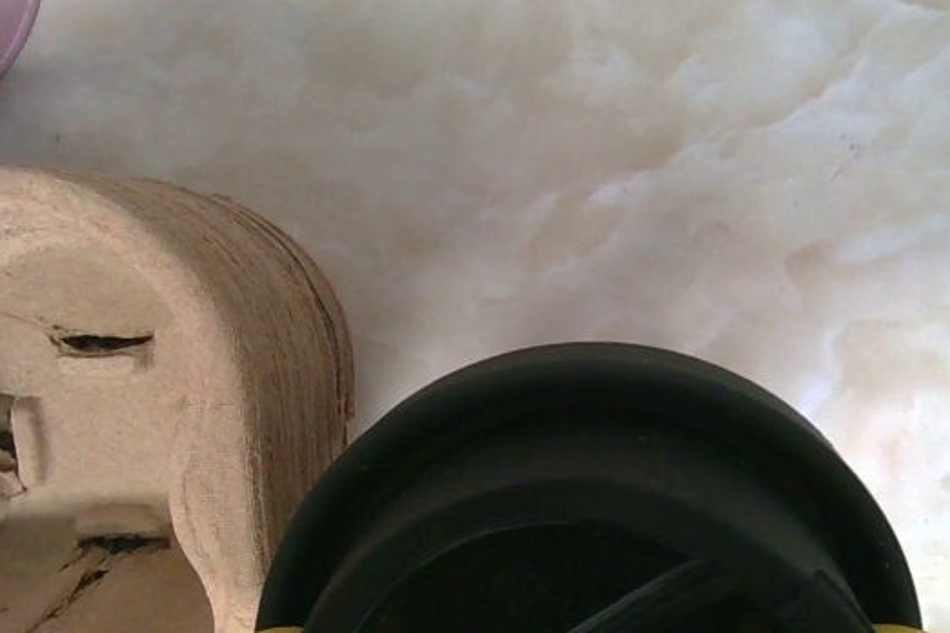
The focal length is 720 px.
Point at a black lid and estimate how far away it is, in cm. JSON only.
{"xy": [586, 584], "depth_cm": 7.8}
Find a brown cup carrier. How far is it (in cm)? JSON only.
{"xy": [130, 402], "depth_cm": 15.3}
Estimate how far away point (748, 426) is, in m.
0.086
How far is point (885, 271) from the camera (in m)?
0.190
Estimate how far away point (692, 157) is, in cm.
18.5
